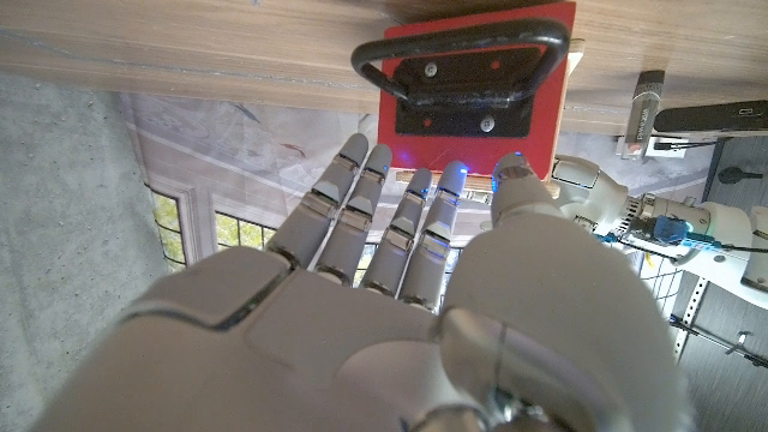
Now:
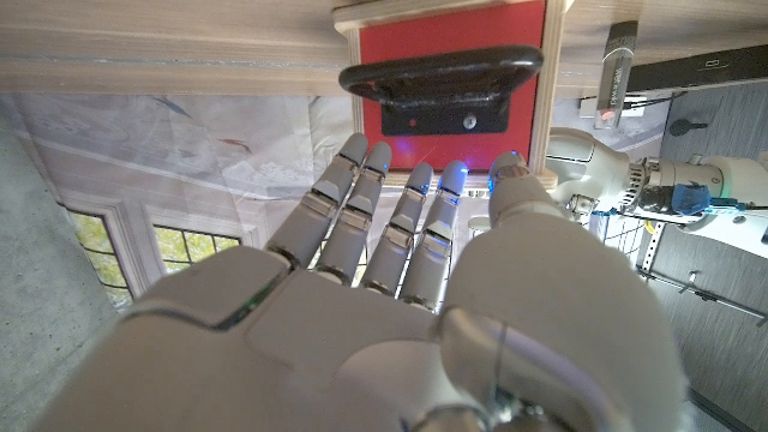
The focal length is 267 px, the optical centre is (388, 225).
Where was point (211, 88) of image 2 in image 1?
[283, 100]
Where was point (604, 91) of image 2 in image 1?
[631, 127]
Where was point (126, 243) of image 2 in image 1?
[191, 224]
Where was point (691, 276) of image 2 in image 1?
[741, 337]
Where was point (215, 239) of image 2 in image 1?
[264, 230]
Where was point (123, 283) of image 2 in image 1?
[182, 259]
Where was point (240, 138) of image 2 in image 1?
[298, 144]
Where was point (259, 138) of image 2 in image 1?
[314, 146]
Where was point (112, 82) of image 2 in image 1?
[210, 89]
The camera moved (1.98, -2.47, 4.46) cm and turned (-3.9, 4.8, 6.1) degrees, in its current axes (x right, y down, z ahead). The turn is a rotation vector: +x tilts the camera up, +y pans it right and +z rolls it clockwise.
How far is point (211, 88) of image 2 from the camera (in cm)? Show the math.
Same point in image 1: (283, 100)
Lens distortion: small, but non-square pixels can throw off triangulation
Depth by eye ≈ 44.4 cm
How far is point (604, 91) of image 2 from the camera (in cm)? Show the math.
Same point in image 1: (631, 127)
Lens distortion: small, but non-square pixels can throw off triangulation
Depth by eye ≈ 23.1 cm
